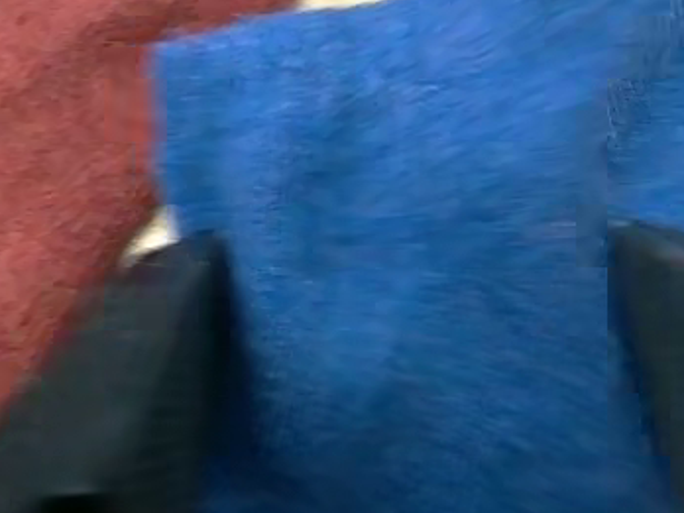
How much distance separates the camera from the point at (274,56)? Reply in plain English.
From the lens, the point at (274,56) is about 10.3 cm away.
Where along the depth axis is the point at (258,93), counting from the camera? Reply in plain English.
In camera coordinates, the point at (258,93) has a depth of 10.0 cm.
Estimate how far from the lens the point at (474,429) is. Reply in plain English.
Along the camera's viewing axis, the point at (474,429) is 9.2 cm out.
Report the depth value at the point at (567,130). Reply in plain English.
Along the camera's viewing axis, the point at (567,130) is 10.3 cm out.
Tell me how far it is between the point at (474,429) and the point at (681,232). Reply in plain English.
The segment joining the point at (474,429) and the point at (681,232) has a length of 3.4 cm.
